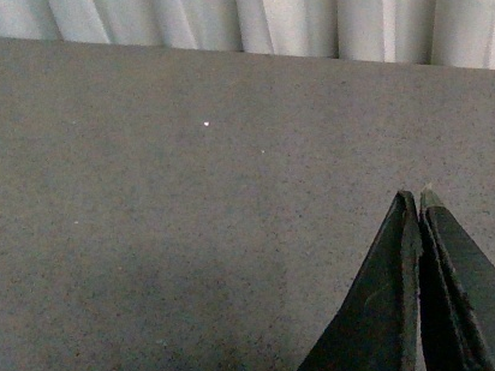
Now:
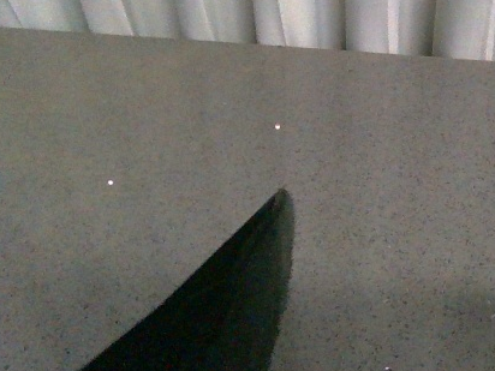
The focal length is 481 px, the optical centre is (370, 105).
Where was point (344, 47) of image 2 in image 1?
[336, 55]
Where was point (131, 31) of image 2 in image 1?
[107, 40]
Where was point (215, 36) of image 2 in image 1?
[198, 44]
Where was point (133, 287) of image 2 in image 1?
[94, 355]
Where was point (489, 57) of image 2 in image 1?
[493, 65]
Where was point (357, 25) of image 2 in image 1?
[350, 32]
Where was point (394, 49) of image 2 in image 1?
[390, 58]
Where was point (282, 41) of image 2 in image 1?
[270, 49]
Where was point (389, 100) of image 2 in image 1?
[385, 117]
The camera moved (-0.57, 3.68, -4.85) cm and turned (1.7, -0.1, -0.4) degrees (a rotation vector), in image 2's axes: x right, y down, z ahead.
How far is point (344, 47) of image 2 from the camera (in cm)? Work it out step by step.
Same point in image 1: (336, 55)
Lens distortion: small
Without the rotation = (336, 55) rotated by (-1.7, 0.1, 0.4) degrees = (337, 69)
Shift in y = 69 − 47 = 22 px
Pixels from centre = 69 − 105 = -36 px
Depth = (focal length × move down − pixels from centre × move ahead) ÷ shift = (481 × 3.68 − (-36) × (-4.85)) ÷ 22 = (1770.08 − 174.6) ÷ 22 = 1595.48 ÷ 22 = 72.5 cm
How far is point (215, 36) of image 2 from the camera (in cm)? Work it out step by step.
Same point in image 1: (198, 44)
Lens distortion: small
Without the rotation = (198, 44) rotated by (-1.7, 0.1, 0.4) degrees = (200, 57)
Shift in y = 57 − 36 = 21 px
Pixels from centre = 57 − 105 = -48 px
Depth = (focal length × move down − pixels from centre × move ahead) ÷ shift = (481 × 3.68 − (-48) × (-4.85)) ÷ 21 = (1770.08 − 232.8) ÷ 21 = 1537.28 ÷ 21 = 73.2 cm
